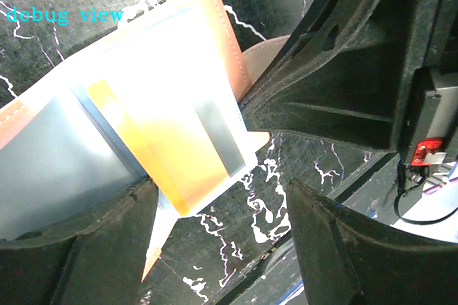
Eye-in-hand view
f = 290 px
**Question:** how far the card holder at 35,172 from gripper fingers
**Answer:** ~82 mm.

